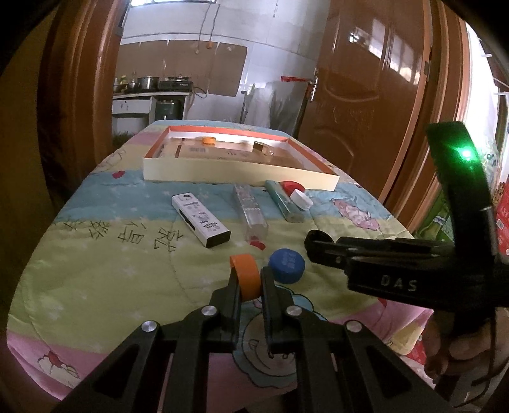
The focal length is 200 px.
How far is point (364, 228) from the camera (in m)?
0.245
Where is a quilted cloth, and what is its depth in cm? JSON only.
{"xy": [105, 270], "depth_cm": 11.5}
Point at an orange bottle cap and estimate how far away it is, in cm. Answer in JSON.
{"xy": [245, 276], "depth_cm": 10.4}
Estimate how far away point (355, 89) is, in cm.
66.1
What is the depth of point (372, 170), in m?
0.634
